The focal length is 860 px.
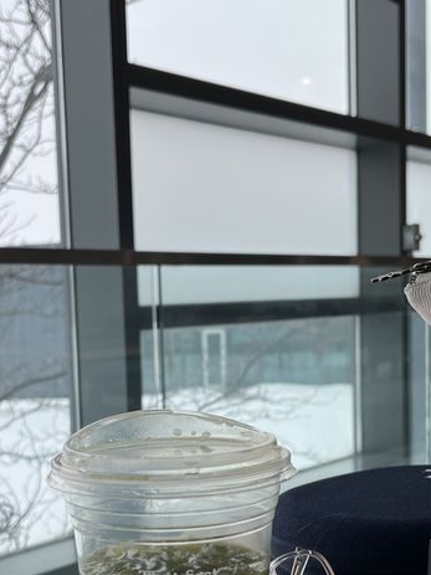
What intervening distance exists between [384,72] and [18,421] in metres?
1.52

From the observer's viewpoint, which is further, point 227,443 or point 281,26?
point 281,26

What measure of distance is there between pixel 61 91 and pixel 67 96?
0.02m

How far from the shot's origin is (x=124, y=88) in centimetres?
164

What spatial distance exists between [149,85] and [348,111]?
1.03 m

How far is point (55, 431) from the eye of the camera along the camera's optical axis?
1.63 meters

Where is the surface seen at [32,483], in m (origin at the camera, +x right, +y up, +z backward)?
(-0.36, -0.39, -1.64)

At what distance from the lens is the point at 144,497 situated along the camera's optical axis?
41cm

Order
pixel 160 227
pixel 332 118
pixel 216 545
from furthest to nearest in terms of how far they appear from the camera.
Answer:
pixel 332 118, pixel 160 227, pixel 216 545

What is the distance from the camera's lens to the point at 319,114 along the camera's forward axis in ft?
7.08

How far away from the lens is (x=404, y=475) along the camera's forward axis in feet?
2.44

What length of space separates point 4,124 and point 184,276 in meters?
0.46

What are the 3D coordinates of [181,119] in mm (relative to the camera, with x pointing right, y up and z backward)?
(-75, 361, -1931)

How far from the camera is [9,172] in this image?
1.69m

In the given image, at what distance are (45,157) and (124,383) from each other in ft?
1.60

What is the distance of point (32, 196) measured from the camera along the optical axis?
170cm

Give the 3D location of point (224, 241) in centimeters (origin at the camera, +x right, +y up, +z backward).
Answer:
(2, 10, -205)

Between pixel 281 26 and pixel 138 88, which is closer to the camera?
pixel 138 88

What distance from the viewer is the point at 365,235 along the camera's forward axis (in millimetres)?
2591

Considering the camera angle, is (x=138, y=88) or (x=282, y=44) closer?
(x=138, y=88)

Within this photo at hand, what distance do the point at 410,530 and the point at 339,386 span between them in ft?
5.39

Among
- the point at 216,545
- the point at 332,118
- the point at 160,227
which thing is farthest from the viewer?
the point at 332,118

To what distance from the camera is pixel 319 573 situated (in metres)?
0.60
